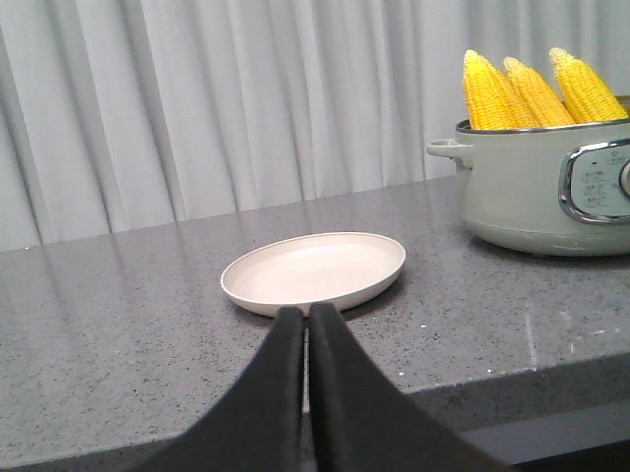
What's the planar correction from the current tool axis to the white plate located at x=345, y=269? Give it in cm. Move the gripper 5.2 cm right and 18.3 cm down.
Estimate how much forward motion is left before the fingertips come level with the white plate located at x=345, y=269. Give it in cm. I'd say 38.0 cm.
